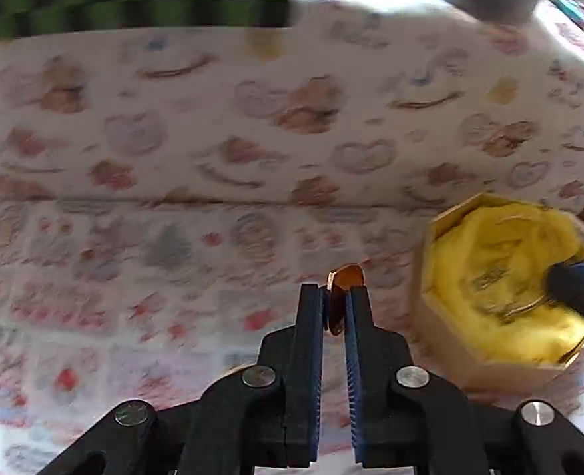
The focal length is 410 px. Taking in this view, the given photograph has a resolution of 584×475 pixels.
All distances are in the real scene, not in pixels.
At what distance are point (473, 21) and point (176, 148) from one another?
0.174 meters

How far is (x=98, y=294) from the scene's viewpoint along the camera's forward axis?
0.722 feet

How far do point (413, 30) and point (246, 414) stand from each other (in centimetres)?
17.2

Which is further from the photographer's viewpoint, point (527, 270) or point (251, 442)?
point (527, 270)

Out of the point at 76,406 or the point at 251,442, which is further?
the point at 76,406

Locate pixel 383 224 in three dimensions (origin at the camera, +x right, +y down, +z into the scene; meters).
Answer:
(0.061, -0.009, 0.271)

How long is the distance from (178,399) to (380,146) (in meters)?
0.179

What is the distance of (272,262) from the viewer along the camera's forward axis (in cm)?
24.7

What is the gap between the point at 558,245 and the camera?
221 mm

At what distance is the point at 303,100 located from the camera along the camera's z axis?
0.199m

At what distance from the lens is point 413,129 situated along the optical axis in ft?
0.723

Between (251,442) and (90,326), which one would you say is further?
(90,326)

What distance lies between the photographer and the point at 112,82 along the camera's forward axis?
0.179m

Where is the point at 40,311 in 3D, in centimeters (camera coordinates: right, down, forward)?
(-14.8, 4.7, 20.6)

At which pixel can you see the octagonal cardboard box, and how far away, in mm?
[463, 363], 192 mm

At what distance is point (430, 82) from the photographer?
0.629ft

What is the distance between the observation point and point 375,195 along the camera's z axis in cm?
27.0

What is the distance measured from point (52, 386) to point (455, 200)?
11.33 inches

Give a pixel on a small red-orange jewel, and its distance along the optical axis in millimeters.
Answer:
(345, 280), 127 millimeters
